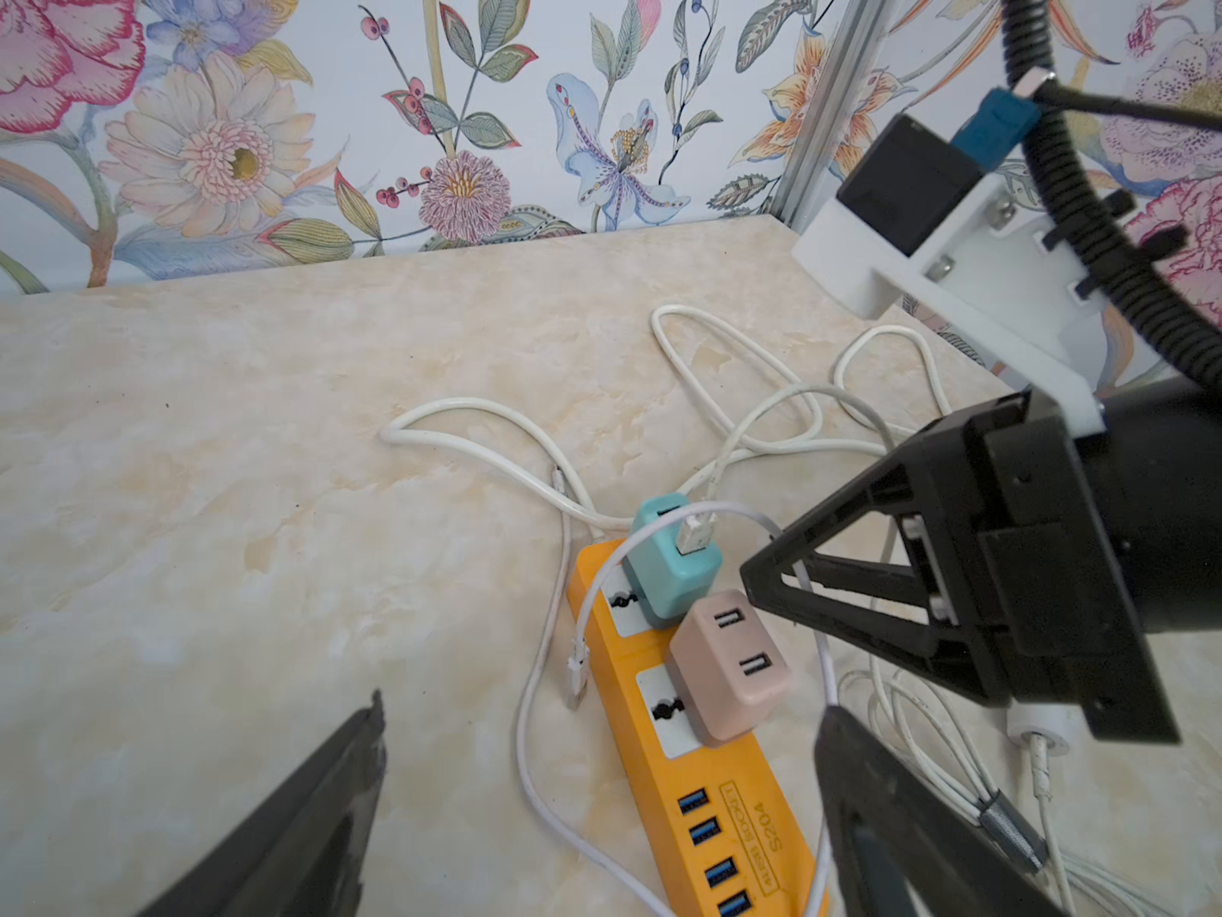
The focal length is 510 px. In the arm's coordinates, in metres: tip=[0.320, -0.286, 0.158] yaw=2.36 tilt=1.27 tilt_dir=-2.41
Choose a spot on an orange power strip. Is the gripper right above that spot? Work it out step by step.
Orange power strip: at (735, 861)
Spot straight below the gripper: (530, 877)
Error right in the image ≈ 0.067 m
Error up in the image ≈ 0.000 m
Image right, in the arm's axes = (cos(yaw), sin(yaw)) = (cos(2.36), sin(2.36)) = (-0.710, 0.704)
Image up, in the arm's axes = (-sin(yaw), cos(yaw)) = (-0.704, -0.710)
Move = error right * image right + error up * image up = 0.067 * (-0.710, 0.704) + 0.000 * (-0.704, -0.710) = (-0.048, 0.047) m
Target = tip + move = (0.320, -0.286) + (-0.048, 0.047) = (0.272, -0.239) m
Length of the move = sqrt((-0.048)^2 + 0.047^2) = 0.067 m
Lined up (within 0.02 m)? 0.067 >= 0.02, so no
